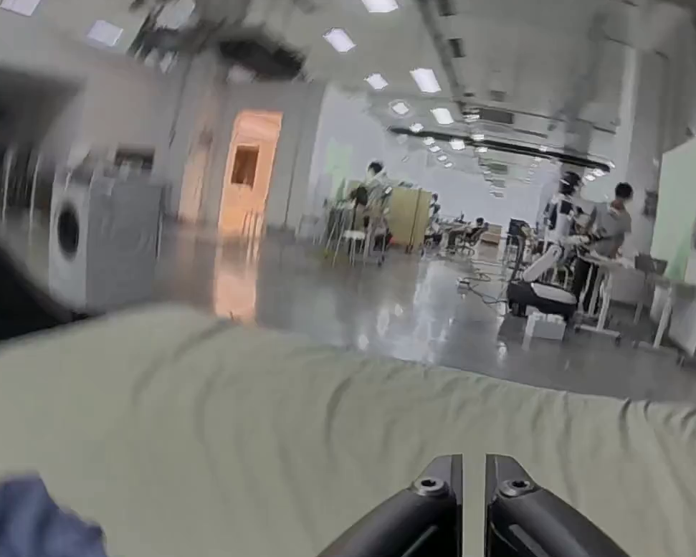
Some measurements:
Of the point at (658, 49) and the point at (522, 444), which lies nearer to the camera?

The point at (522, 444)

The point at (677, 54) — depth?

413.2 cm

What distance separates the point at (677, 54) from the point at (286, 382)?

695.7 cm

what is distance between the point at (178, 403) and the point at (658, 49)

555.0 cm

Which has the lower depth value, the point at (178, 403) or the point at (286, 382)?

The point at (178, 403)

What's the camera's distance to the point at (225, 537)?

40.5 cm

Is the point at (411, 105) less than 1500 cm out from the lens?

Yes

